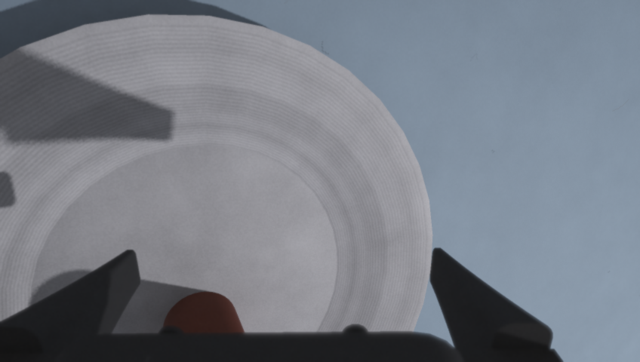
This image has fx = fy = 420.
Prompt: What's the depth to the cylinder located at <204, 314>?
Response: roughly 17.4 cm

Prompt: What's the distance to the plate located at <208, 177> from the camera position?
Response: roughly 18.0 cm

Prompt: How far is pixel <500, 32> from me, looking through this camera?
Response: roughly 22.7 cm

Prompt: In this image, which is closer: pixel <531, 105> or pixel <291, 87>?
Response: pixel <291, 87>

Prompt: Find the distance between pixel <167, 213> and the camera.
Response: roughly 17.7 cm

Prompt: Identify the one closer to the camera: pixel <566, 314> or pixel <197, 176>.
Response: pixel <197, 176>

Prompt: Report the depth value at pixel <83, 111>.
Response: roughly 14.8 cm

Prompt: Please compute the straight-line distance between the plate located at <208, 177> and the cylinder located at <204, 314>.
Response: roughly 5.8 cm

